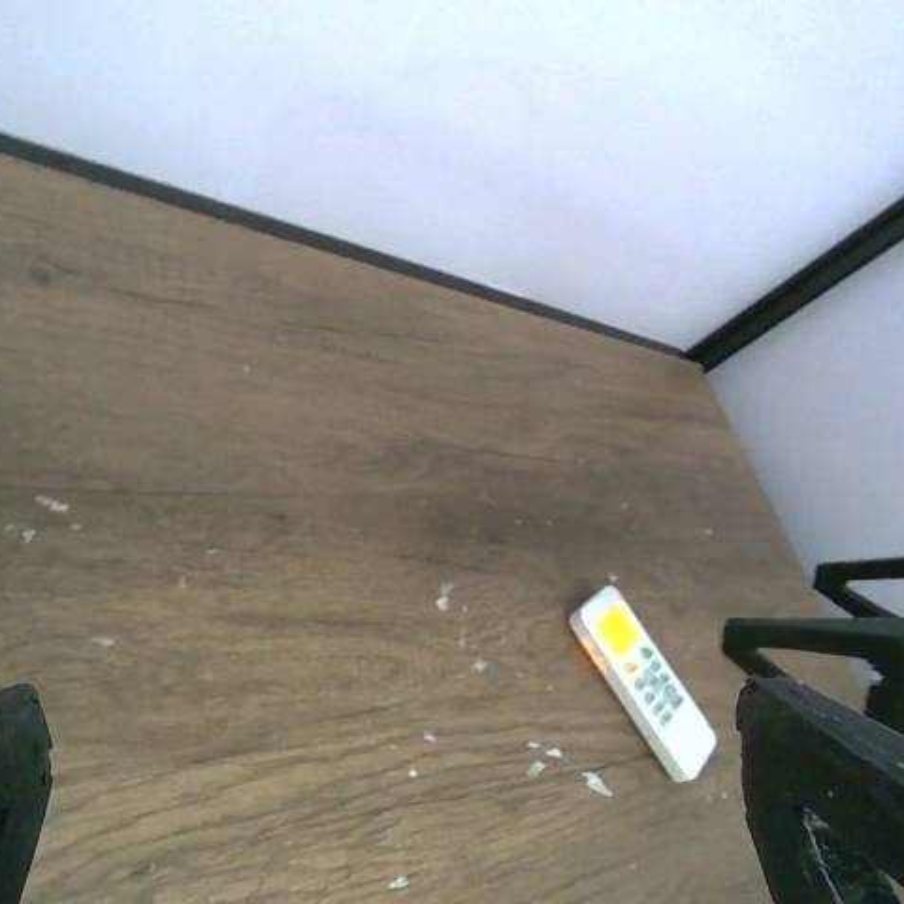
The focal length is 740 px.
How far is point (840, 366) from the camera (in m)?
0.799
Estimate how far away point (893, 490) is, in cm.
74.2
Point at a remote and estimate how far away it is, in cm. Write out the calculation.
Pixel: (611, 631)
Endpoints: (590, 600), (702, 770)
Apparent size = sqrt((702 - 590)^2 + (770 - 600)^2) = 204 px
Real size: about 13.3 cm
Depth = focal length * real size / apparent size = 740 * 13.3 / 204 = 48.2 cm
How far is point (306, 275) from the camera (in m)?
0.549
